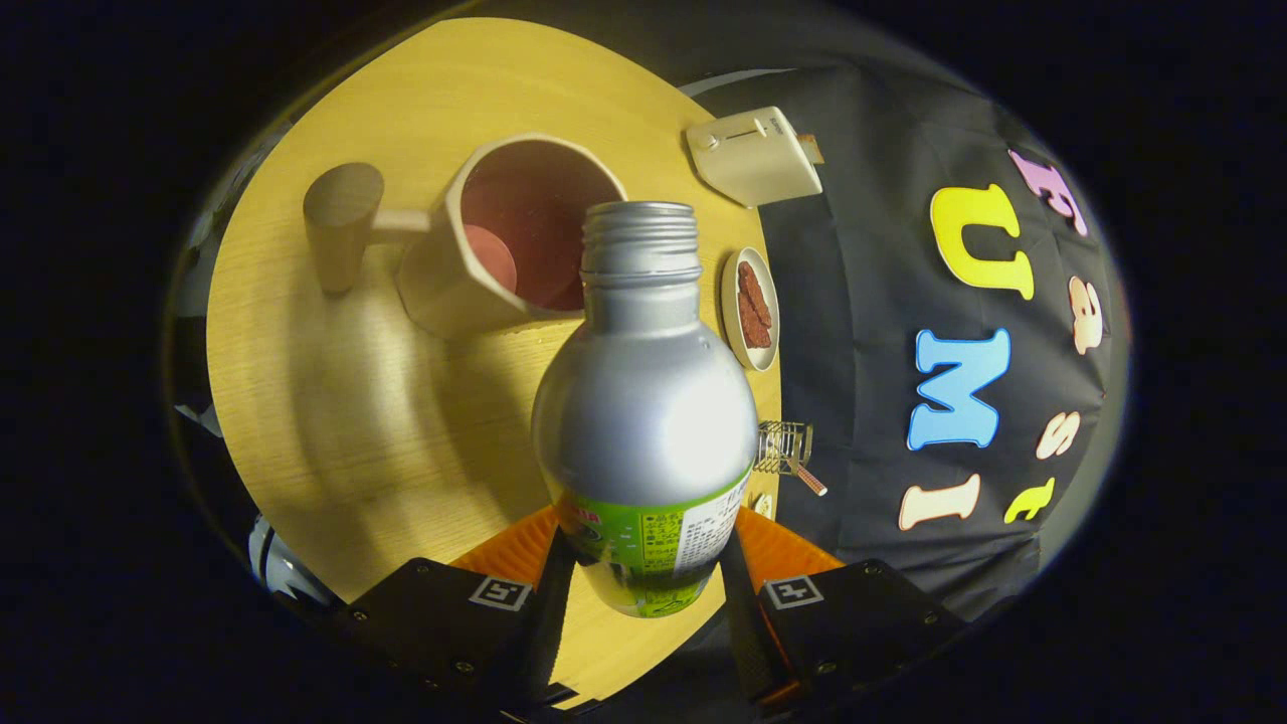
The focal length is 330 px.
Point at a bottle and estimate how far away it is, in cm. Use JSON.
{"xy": [644, 402], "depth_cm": 7.0}
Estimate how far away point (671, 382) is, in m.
0.072
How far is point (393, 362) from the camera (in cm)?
15.1
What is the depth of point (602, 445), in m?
0.070
